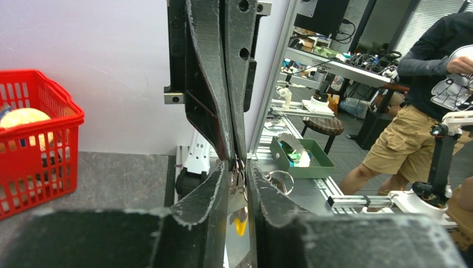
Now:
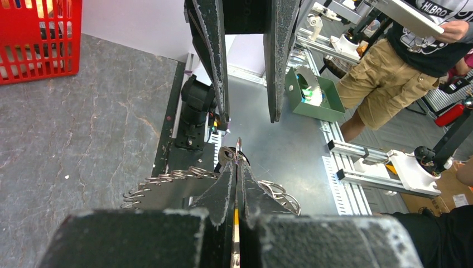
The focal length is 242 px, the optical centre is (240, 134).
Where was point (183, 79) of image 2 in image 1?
[175, 172]
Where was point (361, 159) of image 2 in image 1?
[365, 208]
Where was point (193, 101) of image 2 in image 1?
[187, 192]
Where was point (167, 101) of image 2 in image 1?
[164, 196]
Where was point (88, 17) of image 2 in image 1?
[83, 136]
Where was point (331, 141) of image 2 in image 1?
[330, 197]
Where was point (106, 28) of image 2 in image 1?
[99, 141]
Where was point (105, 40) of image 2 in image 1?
[100, 152]
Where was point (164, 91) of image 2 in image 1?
[159, 187]
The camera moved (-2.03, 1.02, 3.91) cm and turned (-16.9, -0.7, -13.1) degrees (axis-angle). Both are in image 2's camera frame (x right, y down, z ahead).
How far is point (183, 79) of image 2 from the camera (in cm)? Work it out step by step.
In image 1: (175, 172)
Lens distortion: small
Without the rotation = (175, 172) rotated by (16.9, 0.7, 13.1) degrees = (179, 85)
Disparity in y = 85 - 79 = 6 px, too small to triangulate
Depth: about 75.5 cm
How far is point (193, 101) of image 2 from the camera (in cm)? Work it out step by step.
In image 1: (187, 192)
Lens distortion: small
Without the rotation = (187, 192) rotated by (16.9, 0.7, 13.1) degrees = (188, 107)
Disparity in y = 107 - 101 = 6 px, too small to triangulate
Depth: about 55.0 cm
